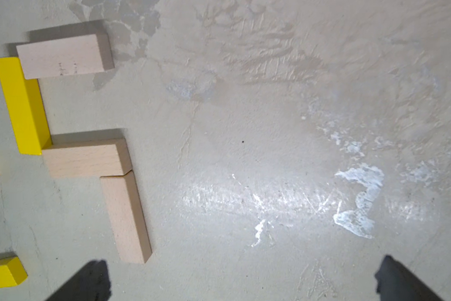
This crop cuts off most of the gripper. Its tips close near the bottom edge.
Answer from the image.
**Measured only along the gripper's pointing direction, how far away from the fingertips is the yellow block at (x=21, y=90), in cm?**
Estimated 19.2 centimetres.

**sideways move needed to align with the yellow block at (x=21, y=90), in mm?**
Should be 209 millimetres left.

